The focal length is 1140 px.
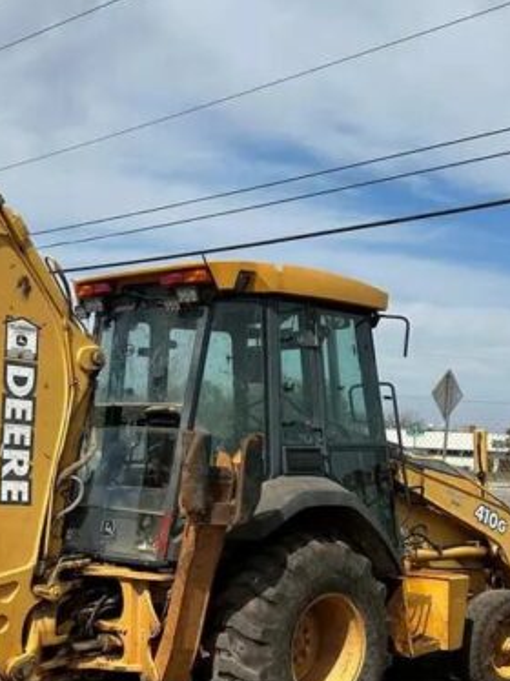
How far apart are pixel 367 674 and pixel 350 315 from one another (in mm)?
2158

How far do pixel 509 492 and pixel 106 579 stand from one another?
97.2ft

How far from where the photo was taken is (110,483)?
6.35 metres

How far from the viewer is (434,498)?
7.76 m

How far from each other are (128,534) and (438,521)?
8.71ft

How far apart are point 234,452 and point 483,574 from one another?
9.35ft

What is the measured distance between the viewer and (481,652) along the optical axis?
7.51m

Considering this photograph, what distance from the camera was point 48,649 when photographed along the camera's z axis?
18.8 feet

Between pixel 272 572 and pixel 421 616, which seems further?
pixel 421 616

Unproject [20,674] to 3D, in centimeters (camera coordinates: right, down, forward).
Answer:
(-118, 169, 559)

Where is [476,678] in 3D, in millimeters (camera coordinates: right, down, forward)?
(1484, 2253, 7520)

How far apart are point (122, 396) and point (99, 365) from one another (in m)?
0.55

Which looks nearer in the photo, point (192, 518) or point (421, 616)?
point (192, 518)

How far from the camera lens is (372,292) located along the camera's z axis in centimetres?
718

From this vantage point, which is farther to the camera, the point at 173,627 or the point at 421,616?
the point at 421,616

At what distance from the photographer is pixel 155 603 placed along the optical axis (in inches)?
232

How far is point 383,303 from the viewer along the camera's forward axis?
7.28m

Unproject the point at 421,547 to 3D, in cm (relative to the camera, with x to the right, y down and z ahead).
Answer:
(113, 140, 769)

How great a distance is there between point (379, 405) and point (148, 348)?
1.59 m

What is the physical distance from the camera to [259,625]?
231 inches

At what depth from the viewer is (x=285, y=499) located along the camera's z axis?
20.1ft
